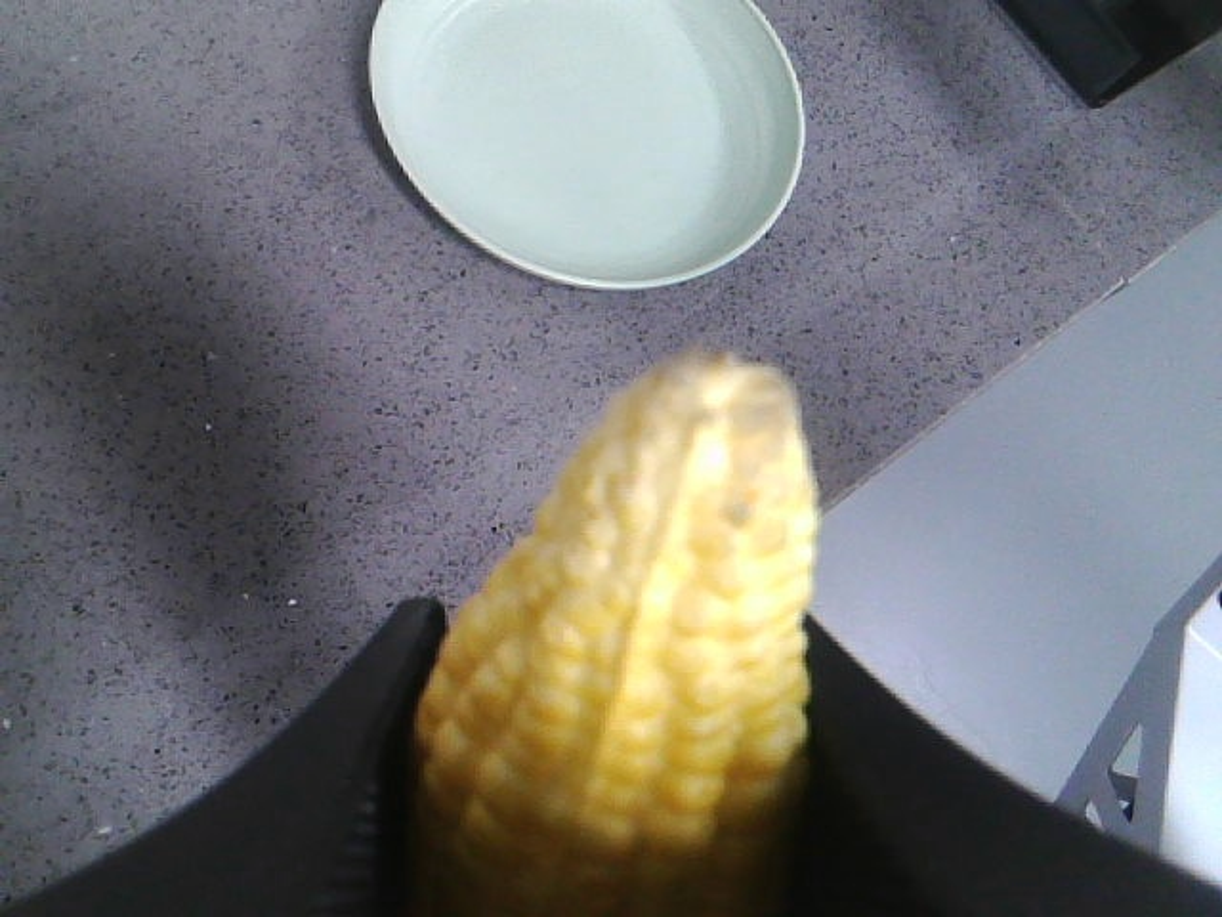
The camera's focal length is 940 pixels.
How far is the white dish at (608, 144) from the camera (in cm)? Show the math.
True size ≈ 18.8 cm
Edge pixels: (390, 144), (802, 144)
Size in pixels = 802 - 390 = 412 px
Depth = focal length * true size / size in pixels = 940 * 18.8 / 412 = 42.9 cm
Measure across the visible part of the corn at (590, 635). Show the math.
True size ≈ 3.5 cm
Edge pixels: (453, 629), (802, 646)
Size in pixels = sqrt((802 - 453)^2 + (646 - 629)^2) = 349 px
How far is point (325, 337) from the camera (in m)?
0.384
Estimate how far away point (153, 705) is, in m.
0.327
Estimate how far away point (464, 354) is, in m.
0.396
